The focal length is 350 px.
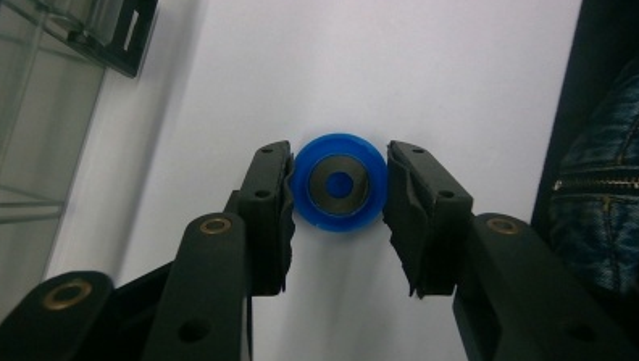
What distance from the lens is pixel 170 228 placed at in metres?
0.111

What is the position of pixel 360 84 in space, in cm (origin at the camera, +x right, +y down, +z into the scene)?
(1.3, -3.2, 11.6)

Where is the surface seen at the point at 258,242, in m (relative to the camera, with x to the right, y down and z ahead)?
(-0.013, 0.014, 0.077)

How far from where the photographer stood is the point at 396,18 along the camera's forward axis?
0.386ft

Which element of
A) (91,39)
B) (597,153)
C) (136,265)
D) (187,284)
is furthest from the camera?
(597,153)

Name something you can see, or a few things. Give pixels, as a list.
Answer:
- small blue ring (338, 182)

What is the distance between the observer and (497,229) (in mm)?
70

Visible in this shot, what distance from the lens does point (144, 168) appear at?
0.112 metres

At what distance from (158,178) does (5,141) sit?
39 millimetres

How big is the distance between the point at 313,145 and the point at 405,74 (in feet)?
0.144

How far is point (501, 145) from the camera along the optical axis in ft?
0.382

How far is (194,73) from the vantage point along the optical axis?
11.4 centimetres

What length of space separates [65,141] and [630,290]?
0.775ft

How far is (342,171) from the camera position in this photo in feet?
0.319

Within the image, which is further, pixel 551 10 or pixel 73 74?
pixel 551 10

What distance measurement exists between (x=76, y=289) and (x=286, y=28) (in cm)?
9.6

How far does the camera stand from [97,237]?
0.362 feet

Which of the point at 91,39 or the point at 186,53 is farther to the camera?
the point at 186,53
